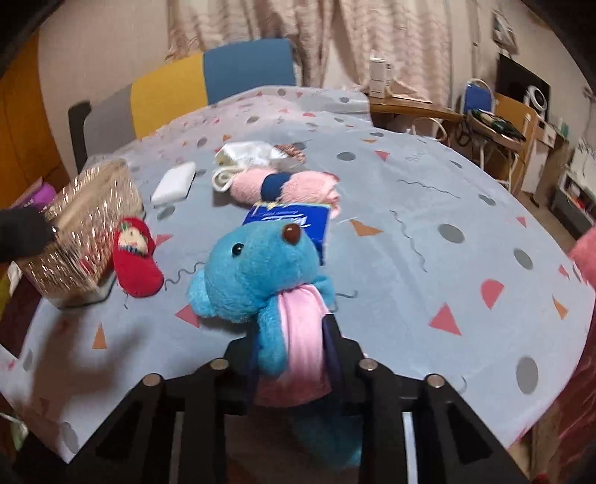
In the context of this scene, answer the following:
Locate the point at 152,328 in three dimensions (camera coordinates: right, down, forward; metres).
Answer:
(-0.112, 0.055, 0.152)

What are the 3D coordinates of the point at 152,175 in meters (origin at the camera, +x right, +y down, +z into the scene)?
(-0.298, -0.181, 0.399)

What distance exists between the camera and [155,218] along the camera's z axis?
276 mm

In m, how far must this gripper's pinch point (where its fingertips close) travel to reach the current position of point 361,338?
0.045

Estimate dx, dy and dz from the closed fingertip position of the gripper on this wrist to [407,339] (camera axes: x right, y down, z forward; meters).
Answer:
(0.074, 0.015, 0.000)

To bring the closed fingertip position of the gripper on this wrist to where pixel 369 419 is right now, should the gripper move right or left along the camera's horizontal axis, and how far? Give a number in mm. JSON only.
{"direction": "right", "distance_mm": 20}

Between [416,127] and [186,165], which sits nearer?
[186,165]

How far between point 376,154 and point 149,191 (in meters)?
0.405

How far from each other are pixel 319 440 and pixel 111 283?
241 mm

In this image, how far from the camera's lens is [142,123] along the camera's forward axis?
0.742 meters

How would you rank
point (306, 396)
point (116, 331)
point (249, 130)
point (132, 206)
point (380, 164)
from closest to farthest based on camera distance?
point (306, 396) < point (116, 331) < point (132, 206) < point (380, 164) < point (249, 130)

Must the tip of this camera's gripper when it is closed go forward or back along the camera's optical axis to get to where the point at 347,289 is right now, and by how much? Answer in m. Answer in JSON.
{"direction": "forward", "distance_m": 0.035}

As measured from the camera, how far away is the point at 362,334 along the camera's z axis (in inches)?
5.40

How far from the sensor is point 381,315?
14.5 centimetres

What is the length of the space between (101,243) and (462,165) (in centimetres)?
55.4

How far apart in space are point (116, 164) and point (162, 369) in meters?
0.256

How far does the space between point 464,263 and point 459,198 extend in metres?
0.131

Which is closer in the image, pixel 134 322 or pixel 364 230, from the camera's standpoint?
pixel 134 322

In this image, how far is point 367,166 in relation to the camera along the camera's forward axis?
307 mm

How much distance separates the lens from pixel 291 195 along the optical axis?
21.4 cm

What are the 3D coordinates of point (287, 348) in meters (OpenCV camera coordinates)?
(-0.002, 0.037, 0.091)

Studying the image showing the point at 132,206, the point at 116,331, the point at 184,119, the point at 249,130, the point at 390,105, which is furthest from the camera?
the point at 184,119

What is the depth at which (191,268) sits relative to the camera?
0.196 metres

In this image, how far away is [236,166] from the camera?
258mm

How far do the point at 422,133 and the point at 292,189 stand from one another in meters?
0.926

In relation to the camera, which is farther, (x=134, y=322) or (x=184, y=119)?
(x=184, y=119)

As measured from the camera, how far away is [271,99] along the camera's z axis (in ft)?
1.963
